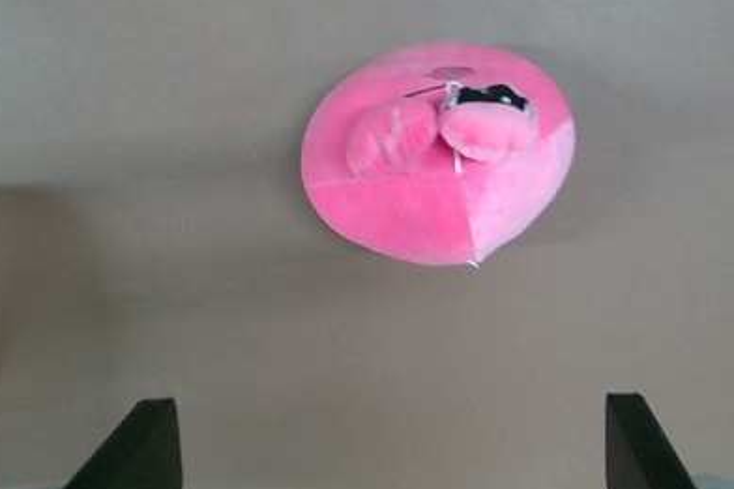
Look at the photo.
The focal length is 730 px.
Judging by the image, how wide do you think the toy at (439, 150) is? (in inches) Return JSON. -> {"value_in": 7.2}
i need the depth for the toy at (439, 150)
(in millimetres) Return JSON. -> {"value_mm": 417}
